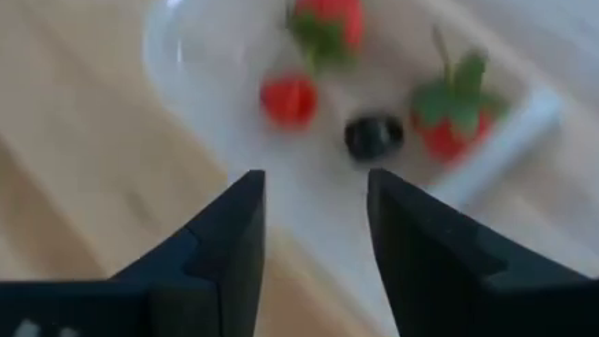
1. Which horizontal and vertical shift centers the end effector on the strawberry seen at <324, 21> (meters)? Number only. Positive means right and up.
(0.01, 0.02)
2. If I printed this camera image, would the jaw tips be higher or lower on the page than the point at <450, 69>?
lower
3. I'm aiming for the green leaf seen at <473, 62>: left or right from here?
right
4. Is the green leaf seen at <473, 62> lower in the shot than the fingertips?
no
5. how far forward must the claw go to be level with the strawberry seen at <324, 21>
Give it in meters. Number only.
0.12
